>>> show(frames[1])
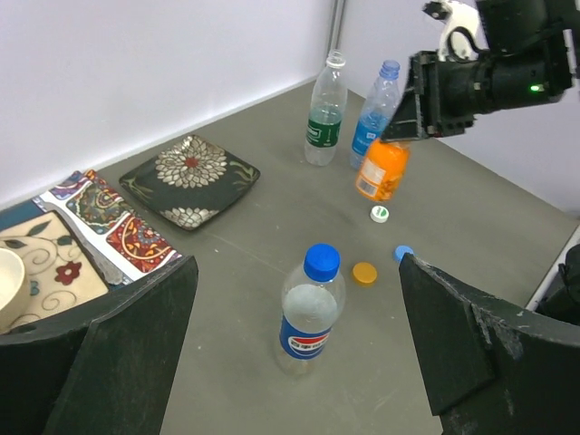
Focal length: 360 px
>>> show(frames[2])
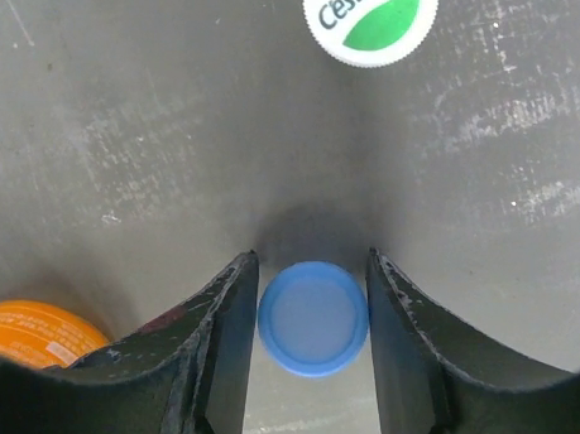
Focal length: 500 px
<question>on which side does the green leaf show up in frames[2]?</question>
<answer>right</answer>
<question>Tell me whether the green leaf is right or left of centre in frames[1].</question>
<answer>left</answer>
